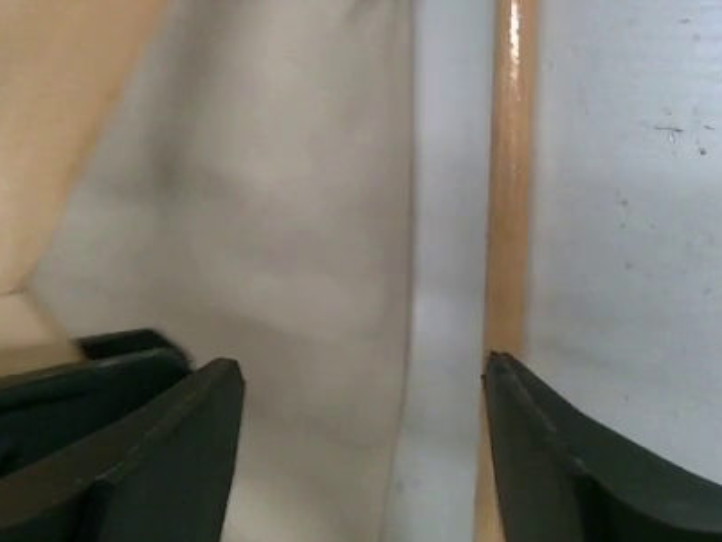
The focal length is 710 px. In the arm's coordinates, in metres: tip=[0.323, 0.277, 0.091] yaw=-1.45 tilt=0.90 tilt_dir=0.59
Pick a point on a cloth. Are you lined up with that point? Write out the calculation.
Cloth: at (236, 220)
Going straight down, the gripper lands at: (477, 326)
Error right in the picture ≈ -0.074 m
Error up in the picture ≈ 0.030 m
Picture right, in the arm's axes = (cos(yaw), sin(yaw)) = (cos(-1.45), sin(-1.45)) = (0.121, -0.993)
Picture up, in the arm's axes = (-sin(yaw), cos(yaw)) = (0.993, 0.121)
Move = error right · picture right + error up · picture up = -0.074 · (0.121, -0.993) + 0.030 · (0.993, 0.121) = (0.021, 0.077) m
Target = tip + move = (0.323, 0.277) + (0.021, 0.077) = (0.344, 0.354) m
Length of the move = √(0.021² + 0.077²) = 0.080 m
Lined up (within 0.02 m)? 0.080 ≥ 0.02, so no
